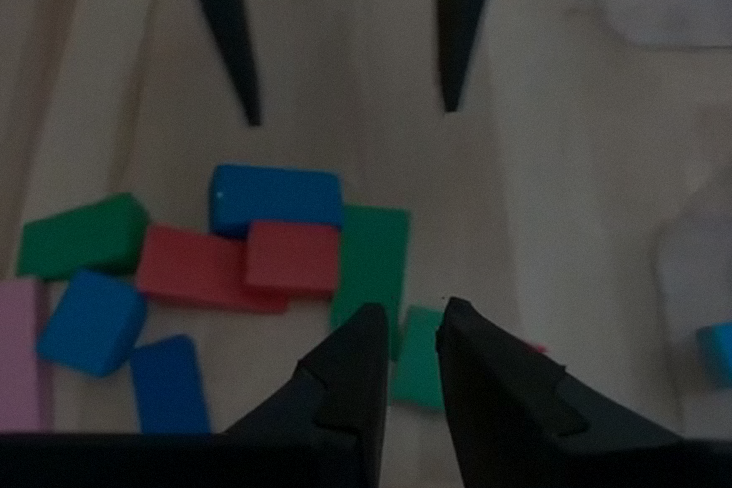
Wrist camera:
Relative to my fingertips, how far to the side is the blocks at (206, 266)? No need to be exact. 8 cm left
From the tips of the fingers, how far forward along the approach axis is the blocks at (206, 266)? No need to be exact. about 12 cm
